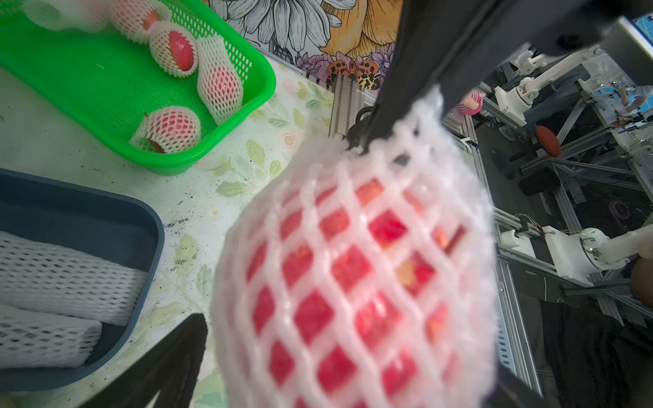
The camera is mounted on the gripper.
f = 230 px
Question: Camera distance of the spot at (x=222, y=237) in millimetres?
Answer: 345

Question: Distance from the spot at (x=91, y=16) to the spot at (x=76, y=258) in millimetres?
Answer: 340

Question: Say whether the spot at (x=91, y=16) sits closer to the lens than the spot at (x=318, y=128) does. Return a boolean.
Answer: True

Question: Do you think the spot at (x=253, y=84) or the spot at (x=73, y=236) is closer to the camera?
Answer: spot at (x=73, y=236)

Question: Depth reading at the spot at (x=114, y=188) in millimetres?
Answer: 314

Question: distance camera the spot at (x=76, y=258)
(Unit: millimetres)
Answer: 241

